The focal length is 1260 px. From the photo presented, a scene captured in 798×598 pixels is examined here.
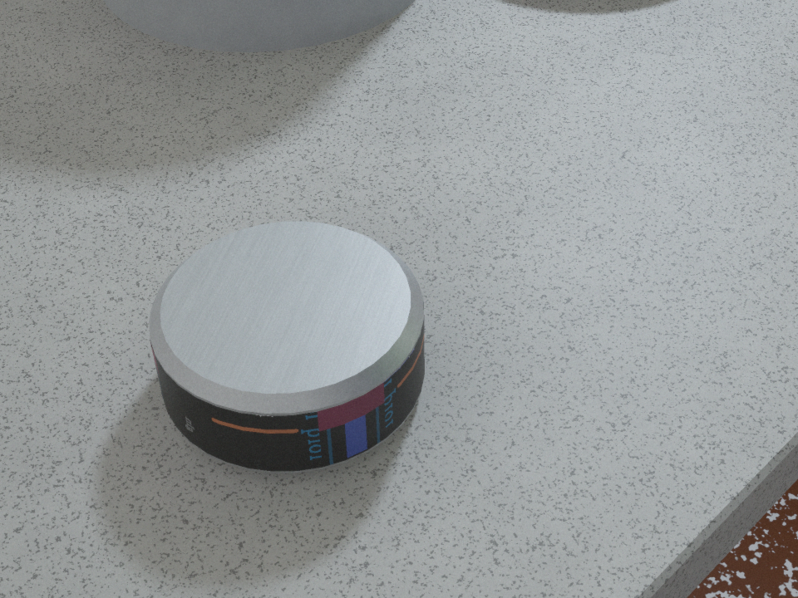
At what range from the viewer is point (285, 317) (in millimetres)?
381

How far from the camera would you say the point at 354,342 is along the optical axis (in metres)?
0.373

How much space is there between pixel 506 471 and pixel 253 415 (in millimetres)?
79

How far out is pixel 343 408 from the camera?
1.190 feet

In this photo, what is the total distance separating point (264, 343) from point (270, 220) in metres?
0.106

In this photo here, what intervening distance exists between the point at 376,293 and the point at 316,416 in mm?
48

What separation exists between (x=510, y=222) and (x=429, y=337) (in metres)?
0.068

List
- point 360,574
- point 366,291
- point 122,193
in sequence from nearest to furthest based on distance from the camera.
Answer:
point 360,574 < point 366,291 < point 122,193

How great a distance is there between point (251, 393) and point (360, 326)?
0.132ft

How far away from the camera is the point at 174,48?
558mm

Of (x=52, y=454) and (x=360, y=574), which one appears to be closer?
(x=360, y=574)

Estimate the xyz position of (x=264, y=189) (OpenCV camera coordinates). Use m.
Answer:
(-0.052, -0.042, 0.483)

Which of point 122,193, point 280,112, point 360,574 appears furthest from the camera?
point 280,112

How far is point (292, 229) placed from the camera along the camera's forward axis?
0.411 metres

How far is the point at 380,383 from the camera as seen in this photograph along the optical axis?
0.366m

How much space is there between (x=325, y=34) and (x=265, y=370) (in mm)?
236

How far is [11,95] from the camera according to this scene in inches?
20.99

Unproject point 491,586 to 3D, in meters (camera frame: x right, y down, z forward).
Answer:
(0.026, 0.080, 0.351)

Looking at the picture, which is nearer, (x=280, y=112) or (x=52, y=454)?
(x=52, y=454)

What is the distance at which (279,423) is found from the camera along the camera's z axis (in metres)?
0.361

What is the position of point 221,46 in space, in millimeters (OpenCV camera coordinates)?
(-78, -111, 554)

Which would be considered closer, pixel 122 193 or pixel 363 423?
pixel 363 423

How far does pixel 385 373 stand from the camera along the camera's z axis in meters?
0.368
